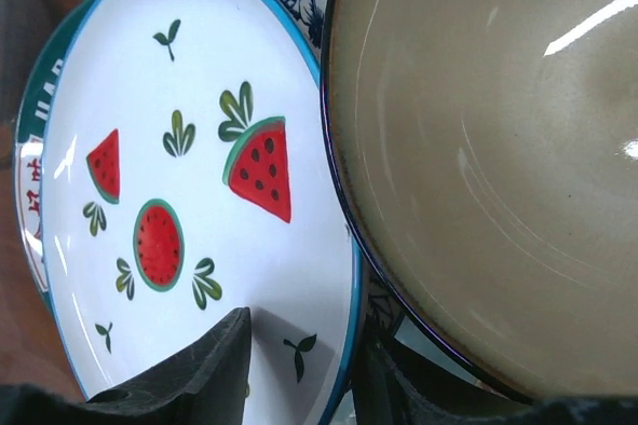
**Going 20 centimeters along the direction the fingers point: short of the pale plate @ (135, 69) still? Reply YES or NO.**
NO

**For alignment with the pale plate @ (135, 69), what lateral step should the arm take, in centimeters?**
6.7 centimeters to the left

